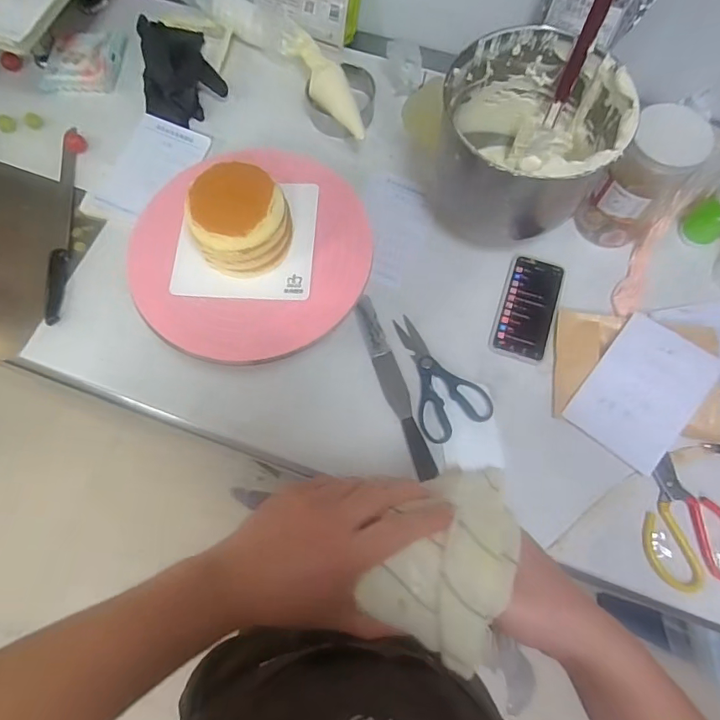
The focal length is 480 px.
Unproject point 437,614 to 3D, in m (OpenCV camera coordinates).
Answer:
(0.051, 0.168, 0.318)

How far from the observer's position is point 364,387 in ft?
2.328

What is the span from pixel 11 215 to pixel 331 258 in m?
0.560

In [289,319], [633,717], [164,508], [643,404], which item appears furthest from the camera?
[164,508]

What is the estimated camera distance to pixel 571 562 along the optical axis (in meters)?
0.591

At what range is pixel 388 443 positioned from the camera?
0.709 metres

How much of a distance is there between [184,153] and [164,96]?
4.23 inches

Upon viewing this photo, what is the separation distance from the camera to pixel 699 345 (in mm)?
667

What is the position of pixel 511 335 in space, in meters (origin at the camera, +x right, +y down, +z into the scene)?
(0.215, -0.035, 0.686)

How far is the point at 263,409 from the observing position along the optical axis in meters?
0.685

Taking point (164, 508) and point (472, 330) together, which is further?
point (164, 508)

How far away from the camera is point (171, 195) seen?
1.901 ft

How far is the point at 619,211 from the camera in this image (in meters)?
0.665

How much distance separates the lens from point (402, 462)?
0.703m

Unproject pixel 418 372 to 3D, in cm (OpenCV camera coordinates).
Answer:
(8.1, 1.7, 66.7)

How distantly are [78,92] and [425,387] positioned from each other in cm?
77.6

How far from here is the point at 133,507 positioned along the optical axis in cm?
147.9

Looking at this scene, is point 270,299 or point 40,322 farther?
point 40,322

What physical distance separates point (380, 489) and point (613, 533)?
40.8 centimetres

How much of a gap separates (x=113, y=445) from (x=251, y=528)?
1430 millimetres

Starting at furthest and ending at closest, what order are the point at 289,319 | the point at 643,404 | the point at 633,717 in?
the point at 643,404
the point at 289,319
the point at 633,717

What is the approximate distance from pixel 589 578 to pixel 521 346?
303mm

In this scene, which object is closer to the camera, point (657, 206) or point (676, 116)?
point (676, 116)
